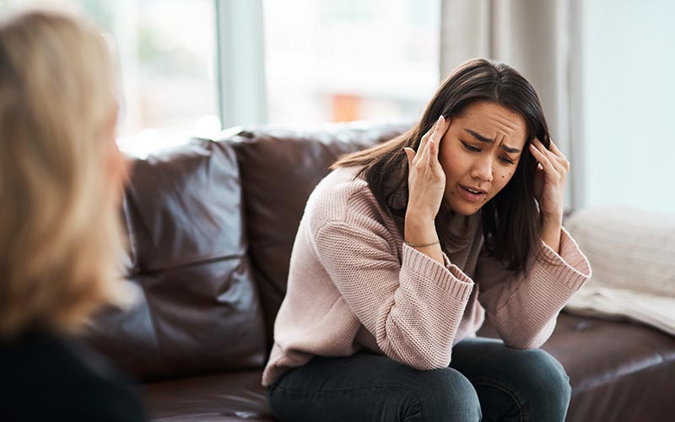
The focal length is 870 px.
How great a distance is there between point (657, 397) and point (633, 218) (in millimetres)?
603

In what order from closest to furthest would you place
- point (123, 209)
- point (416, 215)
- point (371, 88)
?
point (416, 215)
point (123, 209)
point (371, 88)

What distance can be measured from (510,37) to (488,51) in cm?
10

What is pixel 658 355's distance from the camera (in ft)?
7.20

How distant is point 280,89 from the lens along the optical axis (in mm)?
3709

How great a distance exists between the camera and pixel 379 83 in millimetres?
4035

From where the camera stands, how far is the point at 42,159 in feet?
2.67

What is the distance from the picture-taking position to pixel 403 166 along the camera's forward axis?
1.76 m

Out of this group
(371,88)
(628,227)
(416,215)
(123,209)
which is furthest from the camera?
(371,88)

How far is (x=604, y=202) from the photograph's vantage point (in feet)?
10.9

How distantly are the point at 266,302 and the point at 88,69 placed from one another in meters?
1.46

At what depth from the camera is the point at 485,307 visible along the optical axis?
6.41 feet

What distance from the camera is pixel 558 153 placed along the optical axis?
1829 mm

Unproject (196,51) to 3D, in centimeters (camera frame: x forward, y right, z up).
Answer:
(305, -50, 56)

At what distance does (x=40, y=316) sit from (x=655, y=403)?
70.8 inches

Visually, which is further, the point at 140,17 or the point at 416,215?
the point at 140,17

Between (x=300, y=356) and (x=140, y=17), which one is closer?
(x=300, y=356)

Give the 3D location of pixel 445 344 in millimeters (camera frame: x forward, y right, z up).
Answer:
(1646, 205, -254)

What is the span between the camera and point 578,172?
3213 millimetres

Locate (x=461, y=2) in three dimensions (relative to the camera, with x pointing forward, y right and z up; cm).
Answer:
(297, 42, 72)

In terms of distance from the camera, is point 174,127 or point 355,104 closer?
point 174,127

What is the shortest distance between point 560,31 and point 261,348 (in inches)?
63.8

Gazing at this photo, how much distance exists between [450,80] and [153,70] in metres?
1.66
